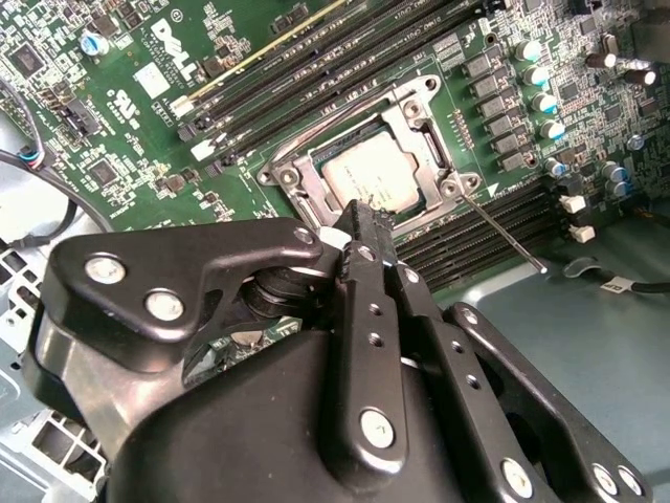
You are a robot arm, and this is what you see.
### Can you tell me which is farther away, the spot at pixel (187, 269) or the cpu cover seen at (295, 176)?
the cpu cover seen at (295, 176)

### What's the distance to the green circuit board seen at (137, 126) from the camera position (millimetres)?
206mm

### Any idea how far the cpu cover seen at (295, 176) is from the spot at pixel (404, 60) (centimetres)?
7.6cm

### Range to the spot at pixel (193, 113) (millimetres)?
200mm

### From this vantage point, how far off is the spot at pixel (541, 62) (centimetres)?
19.3cm

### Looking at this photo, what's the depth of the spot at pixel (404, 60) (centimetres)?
19.1cm

